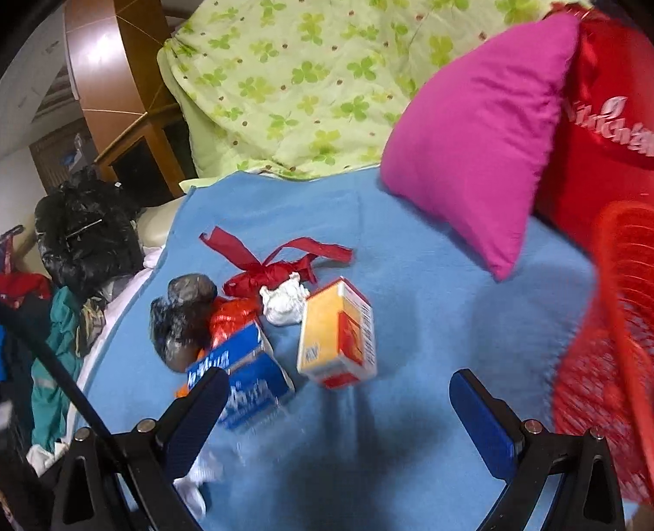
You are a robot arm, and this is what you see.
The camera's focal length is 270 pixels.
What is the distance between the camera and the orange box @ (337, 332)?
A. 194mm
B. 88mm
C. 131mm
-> A
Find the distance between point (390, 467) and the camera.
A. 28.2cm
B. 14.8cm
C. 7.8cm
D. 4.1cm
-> B
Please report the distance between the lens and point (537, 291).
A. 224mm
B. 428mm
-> A
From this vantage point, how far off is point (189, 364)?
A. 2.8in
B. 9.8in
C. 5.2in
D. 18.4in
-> B
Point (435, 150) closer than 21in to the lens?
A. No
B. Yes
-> B
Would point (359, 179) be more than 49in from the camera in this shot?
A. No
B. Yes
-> A
